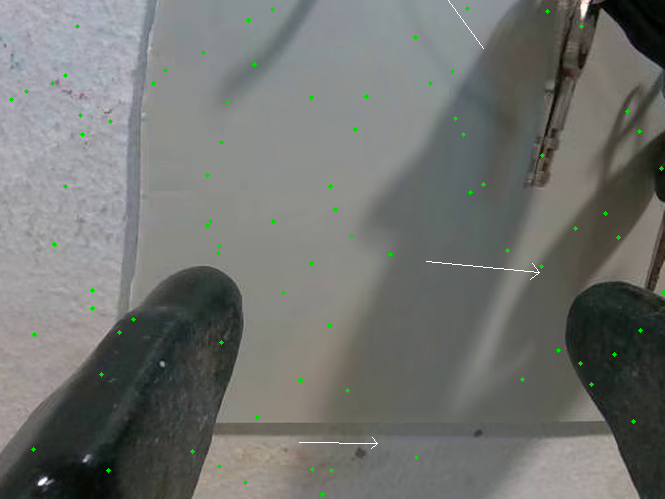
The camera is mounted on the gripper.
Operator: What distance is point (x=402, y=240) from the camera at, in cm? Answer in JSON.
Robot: {"value_cm": 18.2}
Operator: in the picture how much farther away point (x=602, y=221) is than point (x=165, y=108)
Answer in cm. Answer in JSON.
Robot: {"value_cm": 3.8}
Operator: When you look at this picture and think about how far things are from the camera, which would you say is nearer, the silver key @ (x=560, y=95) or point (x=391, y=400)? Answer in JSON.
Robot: {"value": "silver key @ (x=560, y=95)"}
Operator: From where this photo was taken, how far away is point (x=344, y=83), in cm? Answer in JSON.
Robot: {"value_cm": 16.0}
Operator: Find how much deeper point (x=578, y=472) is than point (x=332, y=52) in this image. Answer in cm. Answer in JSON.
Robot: {"value_cm": 8.4}
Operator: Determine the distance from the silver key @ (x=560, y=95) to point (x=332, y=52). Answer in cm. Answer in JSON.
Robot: {"value_cm": 6.8}
